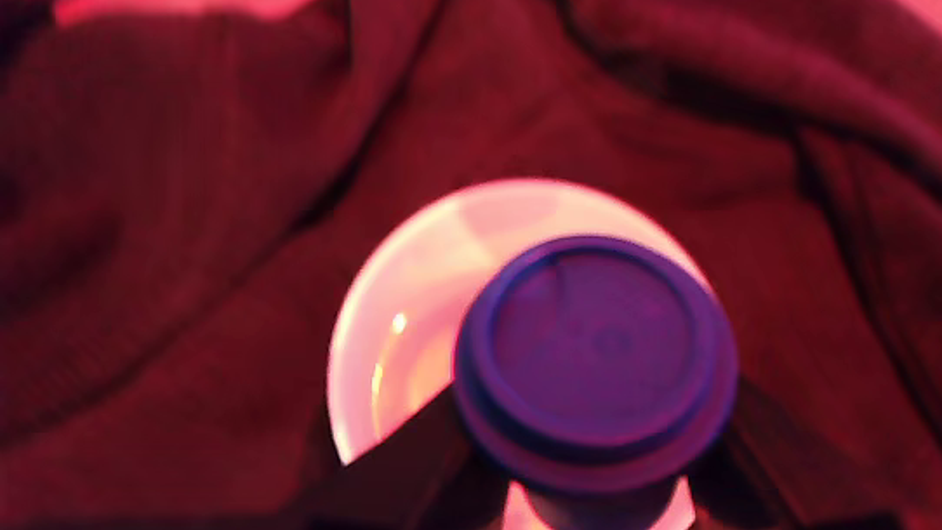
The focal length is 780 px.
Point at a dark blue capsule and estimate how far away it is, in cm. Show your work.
Position in the image: (595, 358)
Opposite edges: (483, 290), (695, 460)
Apparent size = sqrt((695 - 483)**2 + (460 - 290)**2) = 272 px
Actual size ~ 3.1 cm
Depth = focal length * actual size / apparent size = 780 * 3.1 / 272 = 8.9 cm
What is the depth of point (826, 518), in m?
0.072
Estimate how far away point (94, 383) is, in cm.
20.9
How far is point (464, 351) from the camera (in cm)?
9.3
